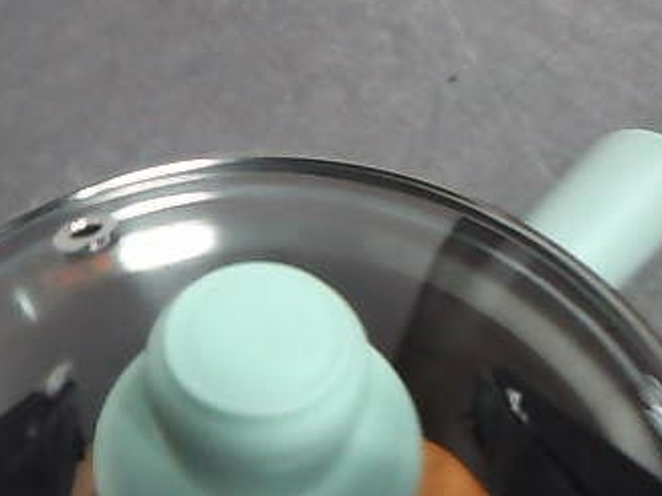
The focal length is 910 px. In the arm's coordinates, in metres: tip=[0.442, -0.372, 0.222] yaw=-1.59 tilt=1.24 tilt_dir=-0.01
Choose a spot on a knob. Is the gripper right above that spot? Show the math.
Knob: pixel (257, 428)
Spot straight below the gripper: (288, 402)
Offset right in the image: about -0.004 m
Offset up in the image: about -0.006 m
Image right, in the arm's axes = (cos(yaw), sin(yaw)) = (cos(-1.59), sin(-1.59)) = (-0.019, -1.000)
Image up, in the arm's axes = (-sin(yaw), cos(yaw)) = (1.000, -0.019)
Move = offset right * image right + offset up * image up = -0.004 * (-0.019, -1.000) + (-0.006) * (1.000, -0.019) = (-0.006, 0.004) m
New position = tip + move = (0.442, -0.372) + (-0.006, 0.004) = (0.436, -0.368) m
Distance to move = sqrt((-0.006)^2 + 0.004^2) = 0.007 m
Lined up (within 0.02 m)? 0.007 < 0.02, so yes
